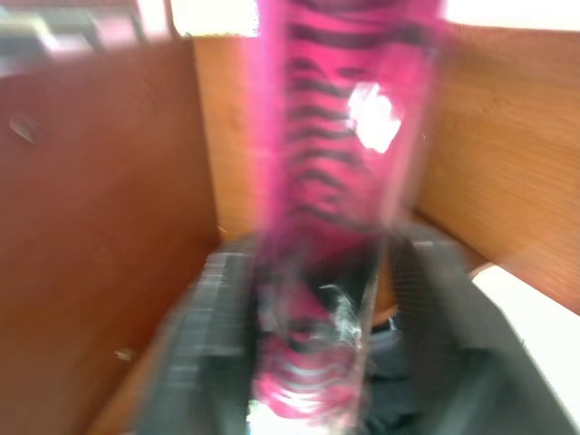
[request] depth from camera for the spot at column 341, row 114
[reply] Somewhere near 6.4 centimetres.
[request] The spot at column 335, row 399 from the spot at column 352, row 67, distance?
[reply] Roughly 7.7 centimetres in a straight line.
[request] Now find how far the spot at column 378, row 244 is from the spot at column 435, row 236.
[reply] Roughly 1.2 centimetres.
